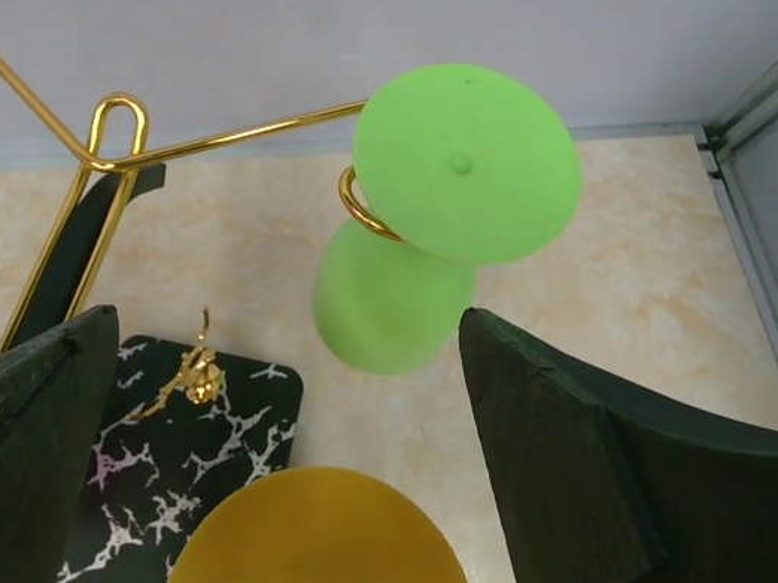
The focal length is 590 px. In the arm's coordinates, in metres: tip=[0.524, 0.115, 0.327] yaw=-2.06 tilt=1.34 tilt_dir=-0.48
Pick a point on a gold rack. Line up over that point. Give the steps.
Gold rack: pixel (140, 157)
Spot straight below the gripper: (305, 453)
Offset right in the image ≈ -0.051 m
Offset up in the image ≈ 0.061 m
Image right, in the arm's axes = (cos(yaw), sin(yaw)) = (cos(-2.06), sin(-2.06)) = (-0.470, -0.883)
Image up, in the arm's axes = (-sin(yaw), cos(yaw)) = (0.883, -0.470)
Move = offset right × image right + offset up × image up = -0.051 × (-0.470, -0.883) + 0.061 × (0.883, -0.470) = (0.078, 0.016) m
Target = tip + move = (0.524, 0.115) + (0.078, 0.016) = (0.602, 0.131) m
Length of the move = √(0.078² + 0.016²) = 0.080 m
Lined up before the move (within 0.02 m)? 0.080 ≥ 0.02, so no
